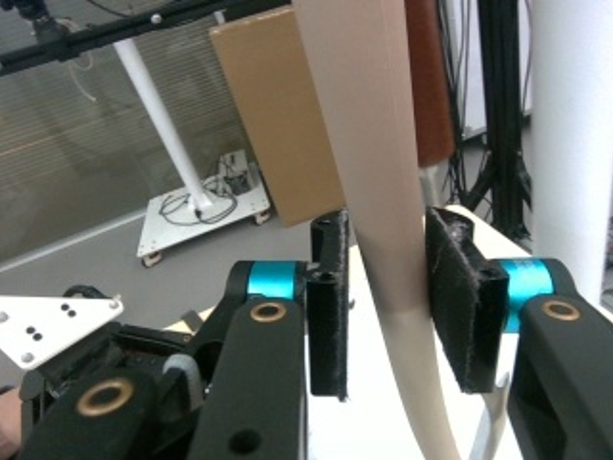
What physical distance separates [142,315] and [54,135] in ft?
4.005

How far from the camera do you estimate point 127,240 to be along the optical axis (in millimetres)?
2383

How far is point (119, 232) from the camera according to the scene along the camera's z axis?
2513mm

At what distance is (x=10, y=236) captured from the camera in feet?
8.282

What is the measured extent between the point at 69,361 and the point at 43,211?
2.579 metres

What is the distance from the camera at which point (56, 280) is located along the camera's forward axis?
225.7cm

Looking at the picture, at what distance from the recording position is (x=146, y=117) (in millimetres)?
2385

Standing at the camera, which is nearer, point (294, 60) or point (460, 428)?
point (460, 428)

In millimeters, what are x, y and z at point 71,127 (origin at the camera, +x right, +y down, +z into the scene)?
(-1241, -548, 2333)

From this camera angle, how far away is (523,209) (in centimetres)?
141.4

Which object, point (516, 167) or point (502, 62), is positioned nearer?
point (502, 62)

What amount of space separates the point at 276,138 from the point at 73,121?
48.45 inches

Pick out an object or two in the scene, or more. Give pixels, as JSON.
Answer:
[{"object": "handle", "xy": [384, 192]}]

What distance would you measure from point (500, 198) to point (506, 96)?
0.347 m

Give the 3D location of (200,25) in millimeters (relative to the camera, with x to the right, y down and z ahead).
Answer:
(-534, -1039, 2166)

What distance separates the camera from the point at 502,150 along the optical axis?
1273 millimetres

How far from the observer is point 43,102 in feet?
7.396

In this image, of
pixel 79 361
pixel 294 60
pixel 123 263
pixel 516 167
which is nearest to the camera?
pixel 79 361
